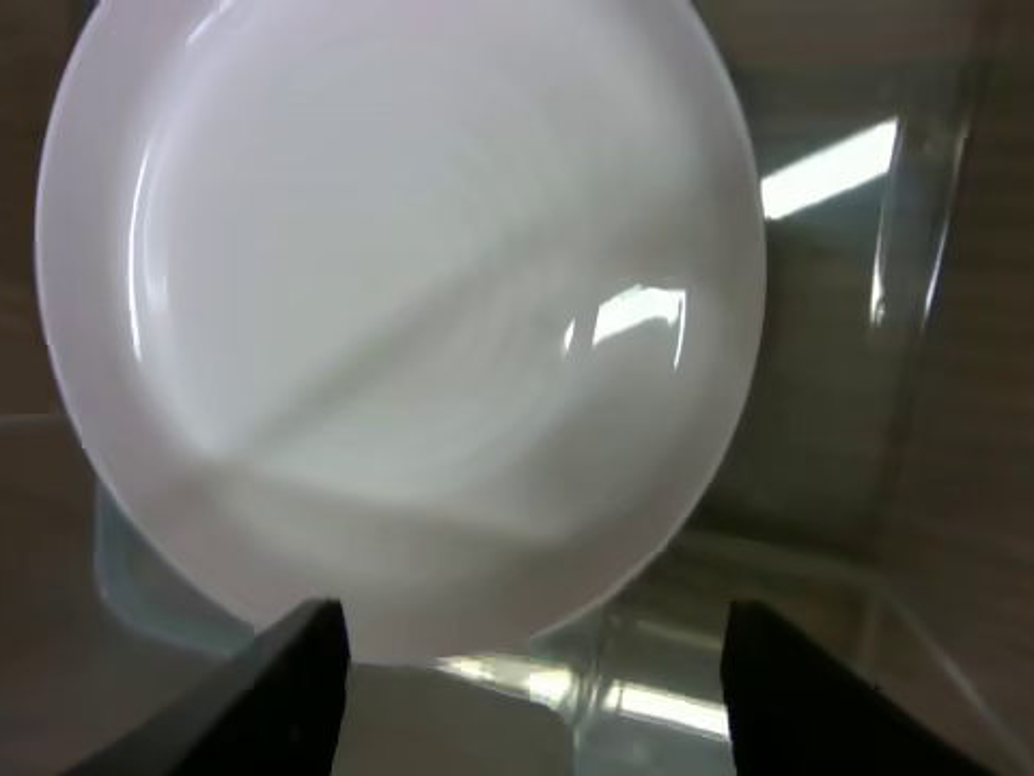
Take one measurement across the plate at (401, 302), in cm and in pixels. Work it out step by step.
True size ≈ 19.7 cm
Opposite edges: (46, 331), (759, 331)
Size in pixels = 759 − 46 = 713 px
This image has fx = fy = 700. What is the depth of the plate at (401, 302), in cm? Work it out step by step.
Distance = focal length × true size / size in pixels = 700 × 19.7 / 713 = 19.3 cm
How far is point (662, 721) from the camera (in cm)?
19.8
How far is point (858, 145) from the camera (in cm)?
16.4
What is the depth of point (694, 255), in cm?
17.6
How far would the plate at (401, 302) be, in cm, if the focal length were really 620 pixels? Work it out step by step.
Distance = focal length × true size / size in pixels = 620 × 19.7 / 713 = 17.1 cm
